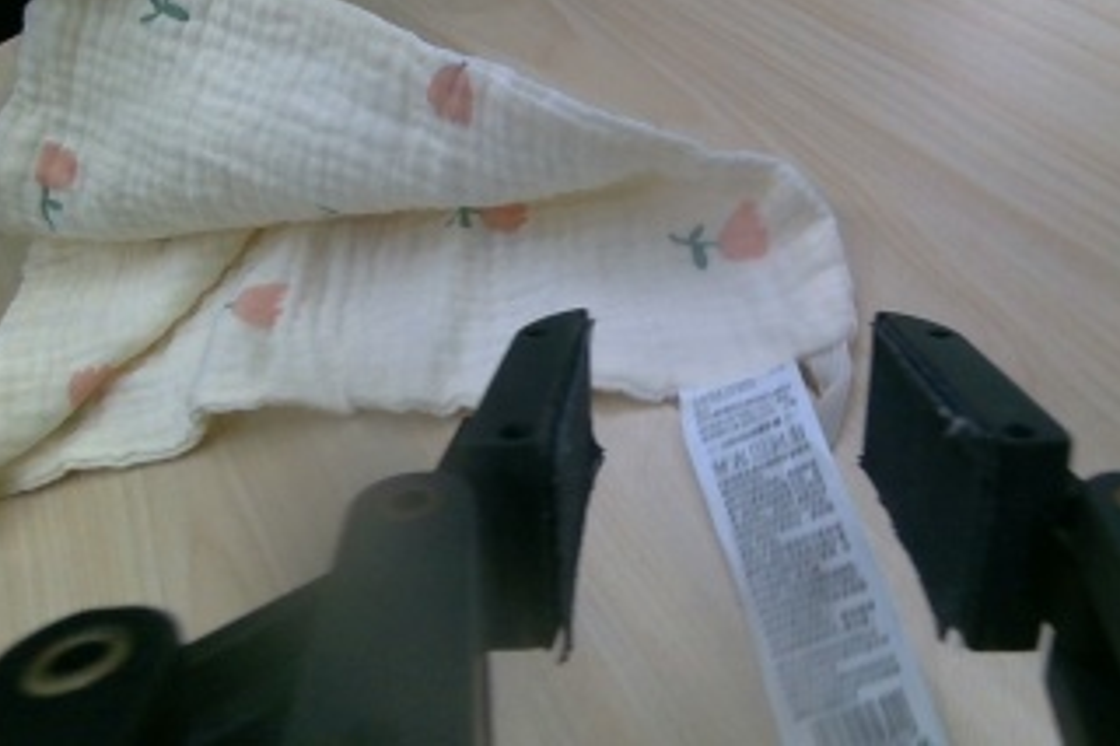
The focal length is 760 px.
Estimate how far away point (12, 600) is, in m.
0.198
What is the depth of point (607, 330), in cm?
20.4
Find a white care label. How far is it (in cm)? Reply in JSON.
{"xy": [848, 691], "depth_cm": 14.3}
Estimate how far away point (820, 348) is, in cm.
18.6
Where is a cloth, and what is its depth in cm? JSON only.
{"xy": [316, 201], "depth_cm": 22.6}
